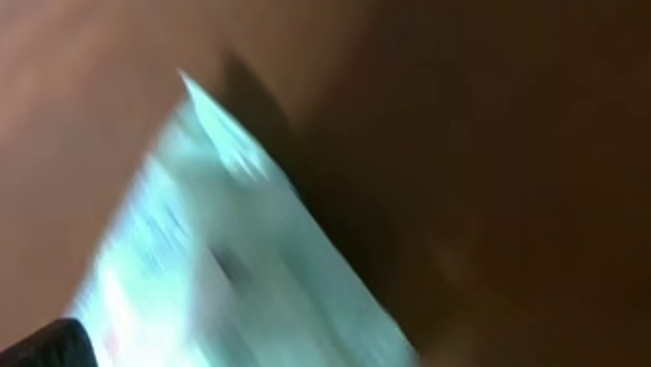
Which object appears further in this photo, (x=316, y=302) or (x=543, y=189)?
(x=316, y=302)

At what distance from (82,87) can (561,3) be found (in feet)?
0.40

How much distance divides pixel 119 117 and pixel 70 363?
0.08 meters

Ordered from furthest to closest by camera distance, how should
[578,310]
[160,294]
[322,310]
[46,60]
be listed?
[46,60], [160,294], [322,310], [578,310]

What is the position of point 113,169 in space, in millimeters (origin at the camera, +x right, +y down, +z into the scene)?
(-50, -4, 168)

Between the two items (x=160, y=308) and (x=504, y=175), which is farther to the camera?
(x=160, y=308)

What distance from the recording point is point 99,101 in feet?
0.56

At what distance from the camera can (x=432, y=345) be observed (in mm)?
119

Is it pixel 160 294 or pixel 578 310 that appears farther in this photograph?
pixel 160 294

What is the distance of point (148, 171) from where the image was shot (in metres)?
0.16

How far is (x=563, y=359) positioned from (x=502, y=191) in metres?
0.03

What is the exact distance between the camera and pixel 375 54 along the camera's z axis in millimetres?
124

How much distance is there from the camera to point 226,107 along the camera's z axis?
14.7 centimetres

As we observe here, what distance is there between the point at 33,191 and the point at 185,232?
5.8cm

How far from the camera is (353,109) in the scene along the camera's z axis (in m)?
0.13

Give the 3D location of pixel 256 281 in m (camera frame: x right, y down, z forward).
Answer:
(-0.013, 0.020, 0.141)

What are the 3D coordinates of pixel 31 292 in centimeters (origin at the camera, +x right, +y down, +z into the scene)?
(-7.6, 2.8, 18.8)

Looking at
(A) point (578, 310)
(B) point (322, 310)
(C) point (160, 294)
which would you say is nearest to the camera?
(A) point (578, 310)

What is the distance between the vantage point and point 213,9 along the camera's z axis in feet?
0.48

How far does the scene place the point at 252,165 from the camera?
0.465 feet

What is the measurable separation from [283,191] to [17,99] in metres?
0.10

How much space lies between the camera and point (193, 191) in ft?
0.49
